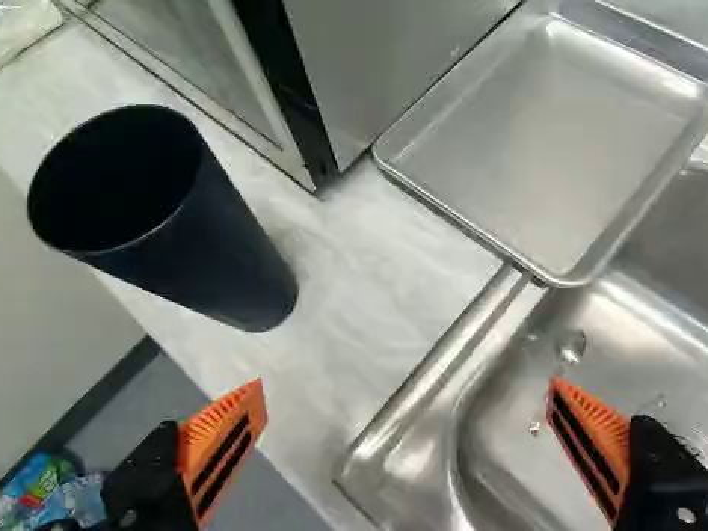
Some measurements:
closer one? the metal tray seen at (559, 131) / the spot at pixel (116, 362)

That would be the metal tray seen at (559, 131).

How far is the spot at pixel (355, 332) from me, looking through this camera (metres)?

It's roughly 0.313m from the lens.

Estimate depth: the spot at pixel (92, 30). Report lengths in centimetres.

Approximately 55.7cm.

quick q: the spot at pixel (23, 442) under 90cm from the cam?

no

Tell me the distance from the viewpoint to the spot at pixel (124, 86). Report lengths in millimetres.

I'd say 498mm.

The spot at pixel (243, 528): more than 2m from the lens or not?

no

